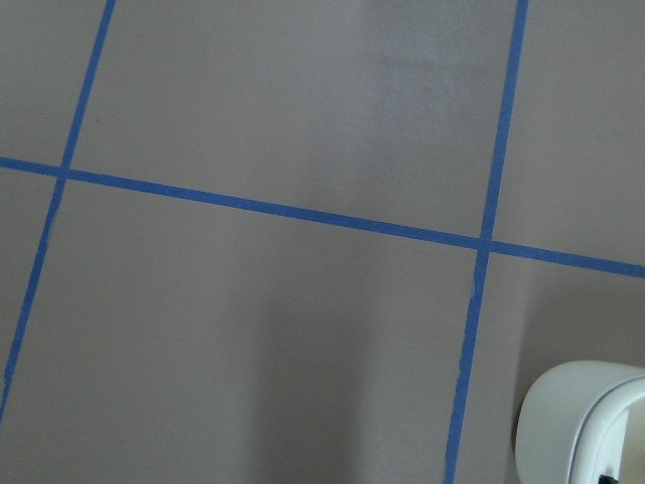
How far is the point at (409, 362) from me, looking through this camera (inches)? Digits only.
15.6

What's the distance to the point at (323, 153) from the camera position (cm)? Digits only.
42.8

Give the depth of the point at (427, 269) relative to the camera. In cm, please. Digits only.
40.4

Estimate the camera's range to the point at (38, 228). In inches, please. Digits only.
17.7

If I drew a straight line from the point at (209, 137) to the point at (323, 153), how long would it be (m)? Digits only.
0.110

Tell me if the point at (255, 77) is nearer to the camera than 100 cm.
yes

